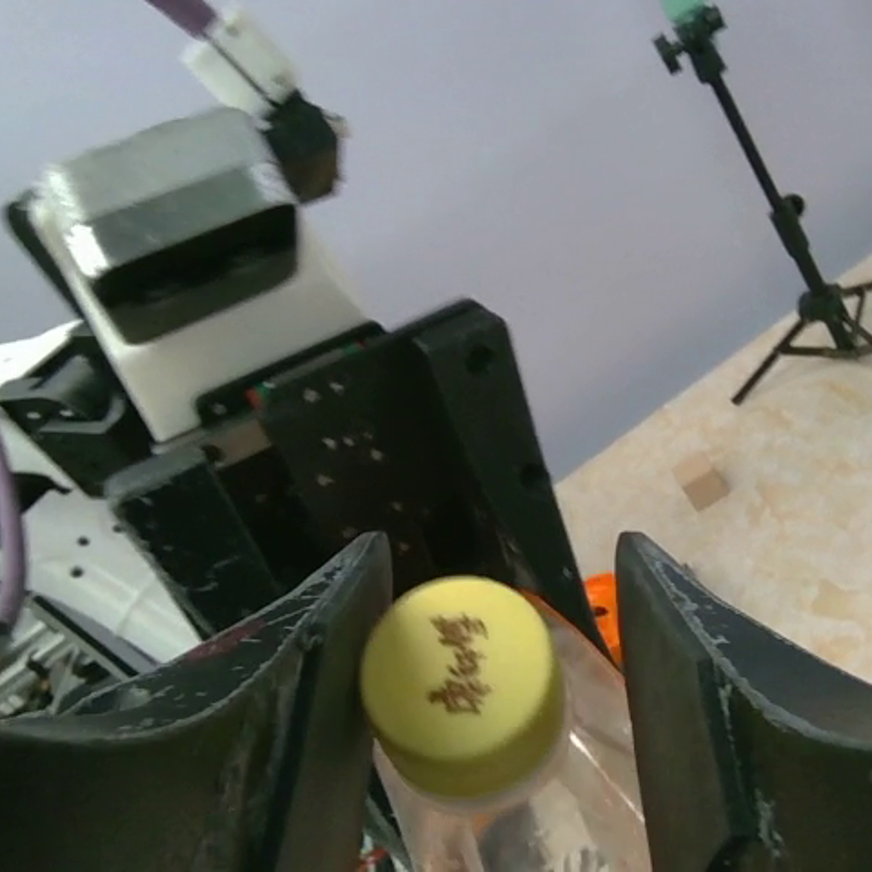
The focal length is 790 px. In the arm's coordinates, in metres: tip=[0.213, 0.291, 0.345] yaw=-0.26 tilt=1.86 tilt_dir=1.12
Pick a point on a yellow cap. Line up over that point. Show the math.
Yellow cap: pixel (458, 671)
Where the gripper would land: (597, 671)
Gap right in the picture ≈ -0.001 m
Gap up in the picture ≈ -0.039 m
Picture right, in the arm's axes = (cos(yaw), sin(yaw)) = (cos(-0.26), sin(-0.26)) = (0.966, -0.257)
Picture up, in the arm's axes = (-sin(yaw), cos(yaw)) = (0.257, 0.966)
Move = gap right * picture right + gap up * picture up = -0.001 * (0.966, -0.257) + (-0.039) * (0.257, 0.966) = (-0.011, -0.037) m
New position = tip + move = (0.213, 0.291) + (-0.011, -0.037) = (0.202, 0.254) m
Length of the move = sqrt((-0.011)^2 + (-0.037)^2) = 0.039 m
Lined up already (within 0.02 m)? 0.039 >= 0.02, so no
